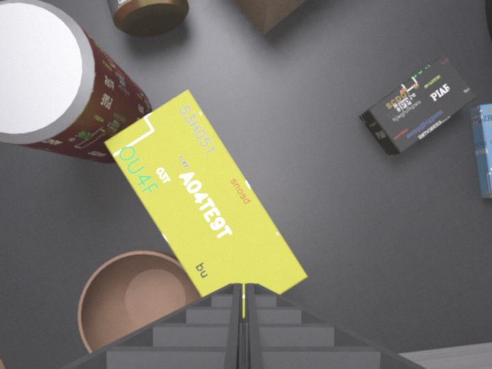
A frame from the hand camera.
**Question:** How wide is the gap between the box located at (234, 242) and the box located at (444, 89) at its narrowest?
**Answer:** approx. 10.1 cm

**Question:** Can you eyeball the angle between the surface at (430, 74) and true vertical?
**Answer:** approx. 90°

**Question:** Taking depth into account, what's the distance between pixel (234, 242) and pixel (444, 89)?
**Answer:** approx. 18.9 cm

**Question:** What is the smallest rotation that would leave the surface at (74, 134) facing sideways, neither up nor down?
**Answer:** approx. 0°

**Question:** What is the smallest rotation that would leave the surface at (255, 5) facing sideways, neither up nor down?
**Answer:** approx. 0°

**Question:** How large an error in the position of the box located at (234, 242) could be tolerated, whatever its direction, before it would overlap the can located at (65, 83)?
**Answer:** approx. 0.7 cm

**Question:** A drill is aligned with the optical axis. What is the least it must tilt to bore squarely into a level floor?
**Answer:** approx. 1°

